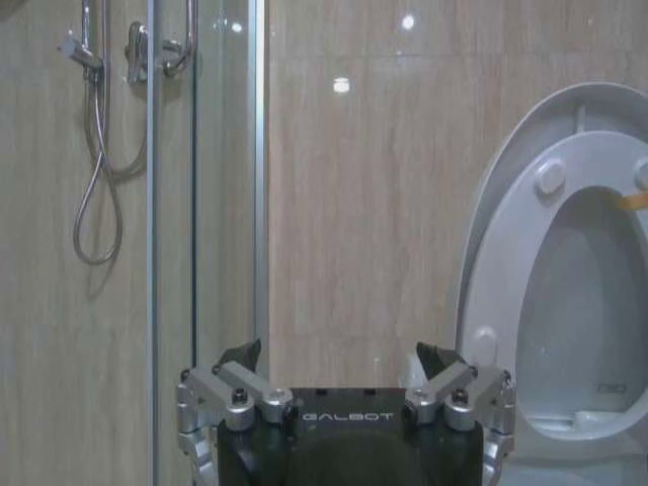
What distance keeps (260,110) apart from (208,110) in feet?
1.03

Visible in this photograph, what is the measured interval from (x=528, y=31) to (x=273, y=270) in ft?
2.80

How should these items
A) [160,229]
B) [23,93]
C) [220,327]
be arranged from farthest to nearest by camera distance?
[23,93] > [220,327] > [160,229]

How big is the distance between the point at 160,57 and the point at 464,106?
29.29 inches

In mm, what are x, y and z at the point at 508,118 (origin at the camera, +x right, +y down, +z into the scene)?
(492, -254, 879)

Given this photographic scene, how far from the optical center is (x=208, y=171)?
60.1 cm

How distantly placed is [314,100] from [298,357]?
0.54 metres

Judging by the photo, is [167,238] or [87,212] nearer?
[167,238]

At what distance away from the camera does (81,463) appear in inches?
37.51

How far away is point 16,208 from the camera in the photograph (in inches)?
39.43

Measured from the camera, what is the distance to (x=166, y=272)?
19.03 inches

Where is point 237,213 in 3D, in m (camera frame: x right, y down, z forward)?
(-0.215, -0.058, 0.801)

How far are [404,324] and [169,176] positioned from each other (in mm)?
639

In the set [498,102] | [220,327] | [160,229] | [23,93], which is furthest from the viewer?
[23,93]

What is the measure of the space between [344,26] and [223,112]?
0.44m

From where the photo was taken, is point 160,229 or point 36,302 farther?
point 36,302

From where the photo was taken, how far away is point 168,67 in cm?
53.2

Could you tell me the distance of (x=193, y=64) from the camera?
56.1 centimetres

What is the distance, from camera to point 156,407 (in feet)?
1.59

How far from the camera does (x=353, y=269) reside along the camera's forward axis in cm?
90.9

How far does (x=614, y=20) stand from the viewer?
866 mm

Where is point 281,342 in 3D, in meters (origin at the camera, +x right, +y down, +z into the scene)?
(-0.122, 0.203, 0.912)

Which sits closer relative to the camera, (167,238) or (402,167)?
(167,238)
